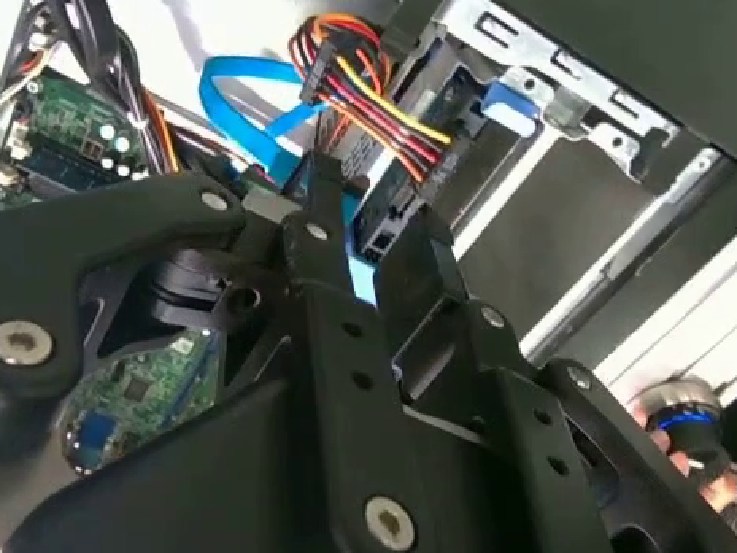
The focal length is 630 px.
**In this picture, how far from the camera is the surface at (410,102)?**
21.1 cm

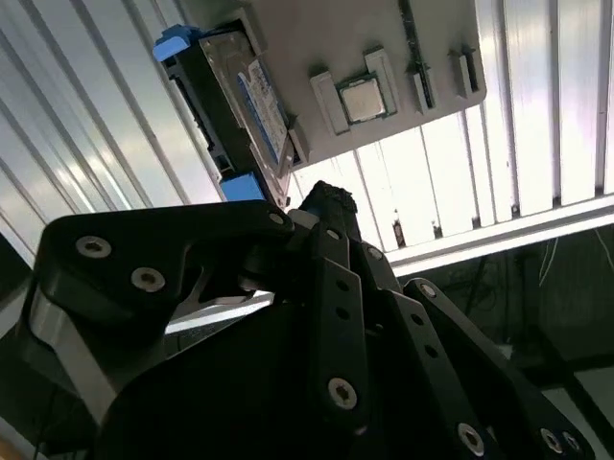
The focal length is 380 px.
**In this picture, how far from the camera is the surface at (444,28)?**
30.0 cm

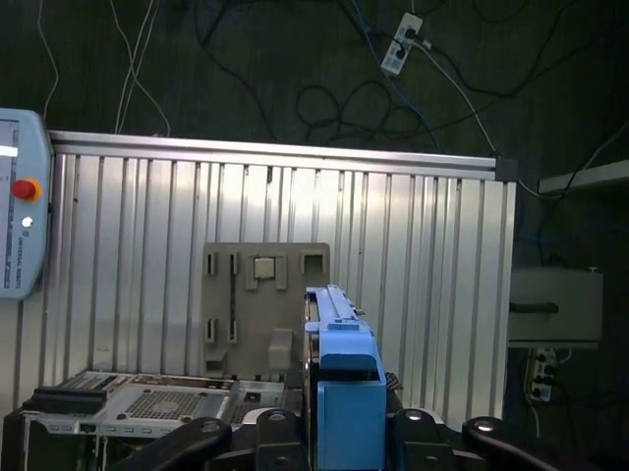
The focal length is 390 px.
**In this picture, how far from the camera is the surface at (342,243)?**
65.0 cm

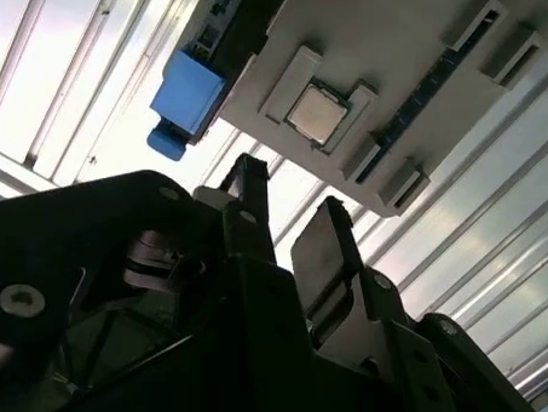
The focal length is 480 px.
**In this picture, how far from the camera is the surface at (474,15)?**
30.5 cm

